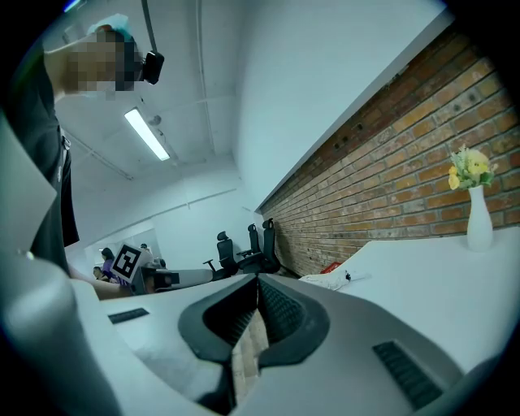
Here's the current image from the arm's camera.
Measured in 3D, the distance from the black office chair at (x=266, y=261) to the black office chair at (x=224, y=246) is 0.927 meters.
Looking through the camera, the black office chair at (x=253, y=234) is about 2.483 meters away.
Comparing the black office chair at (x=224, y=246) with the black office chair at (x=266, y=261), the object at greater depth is the black office chair at (x=224, y=246).
